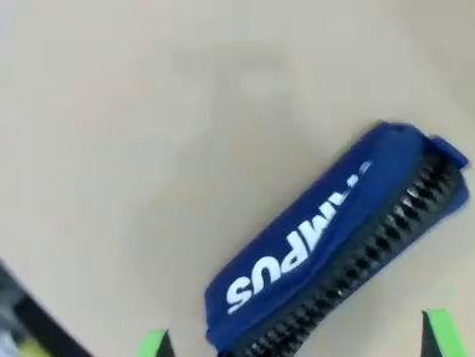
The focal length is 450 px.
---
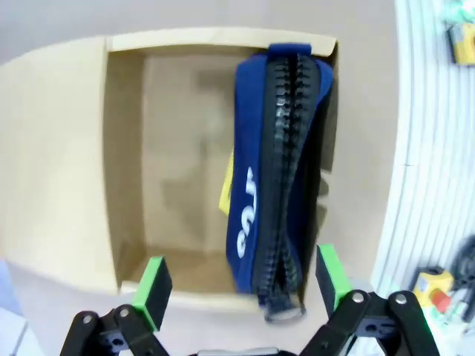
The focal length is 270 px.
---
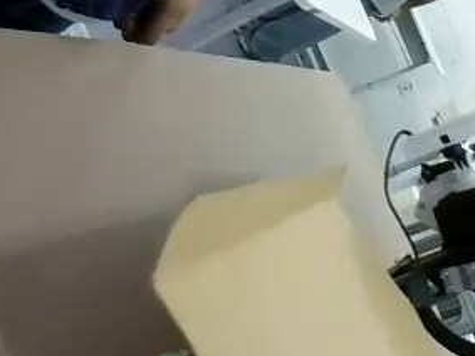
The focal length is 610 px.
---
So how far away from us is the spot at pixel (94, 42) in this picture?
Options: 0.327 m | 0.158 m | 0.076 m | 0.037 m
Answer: 0.327 m
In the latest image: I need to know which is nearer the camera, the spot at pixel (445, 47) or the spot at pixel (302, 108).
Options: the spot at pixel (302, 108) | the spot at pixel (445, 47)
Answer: the spot at pixel (302, 108)
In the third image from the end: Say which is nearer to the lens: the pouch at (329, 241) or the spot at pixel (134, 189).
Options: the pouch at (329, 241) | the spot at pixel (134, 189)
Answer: the pouch at (329, 241)
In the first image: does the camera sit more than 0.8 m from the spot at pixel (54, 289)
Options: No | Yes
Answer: No
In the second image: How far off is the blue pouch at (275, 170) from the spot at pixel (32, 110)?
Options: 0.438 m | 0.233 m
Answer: 0.233 m
